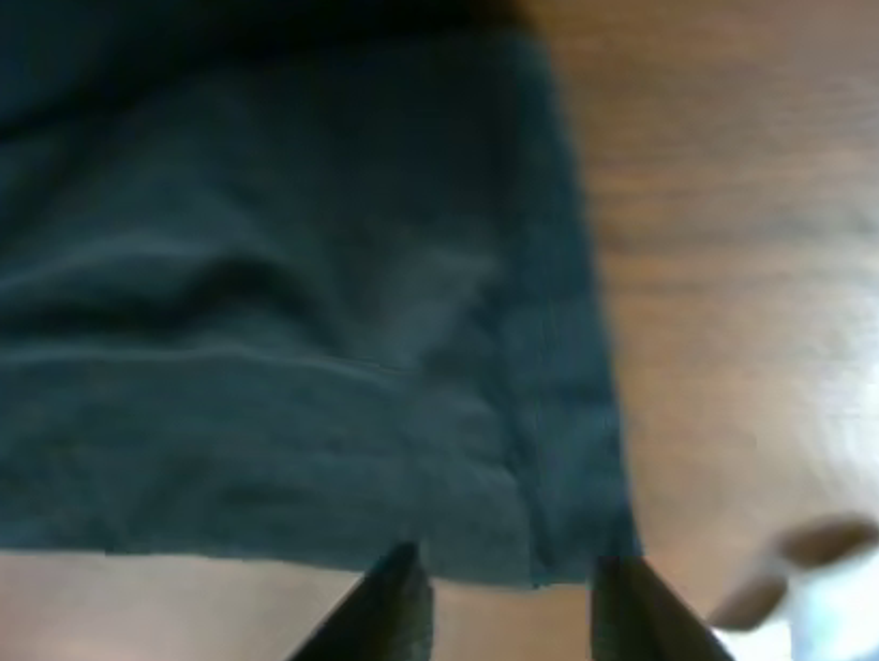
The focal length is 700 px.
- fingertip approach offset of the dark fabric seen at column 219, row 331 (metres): 0.072
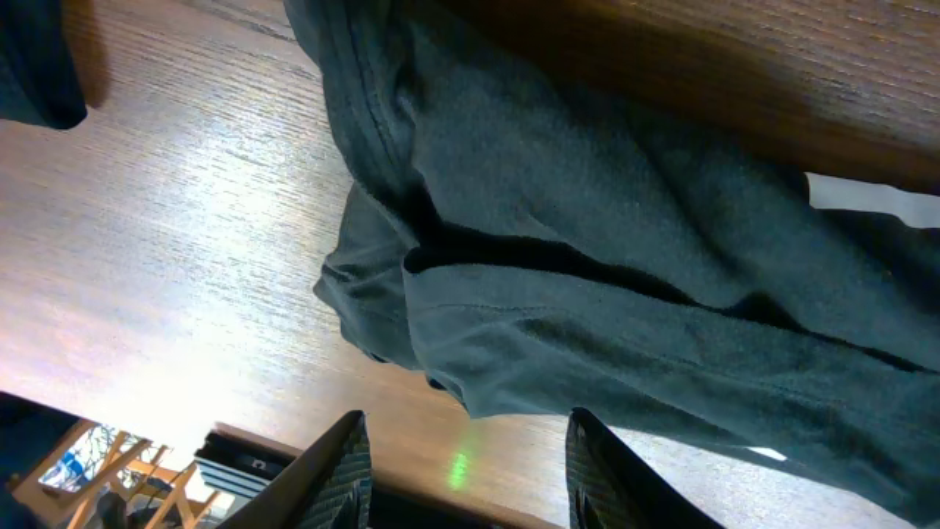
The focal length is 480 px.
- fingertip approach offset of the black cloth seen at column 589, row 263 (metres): 0.060
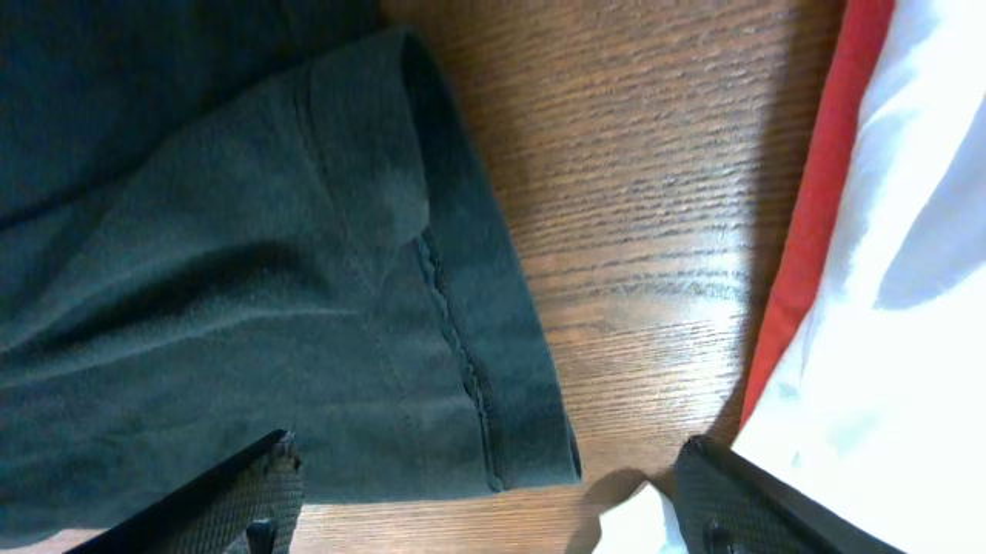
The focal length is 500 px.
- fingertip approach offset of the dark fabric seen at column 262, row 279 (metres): 0.048
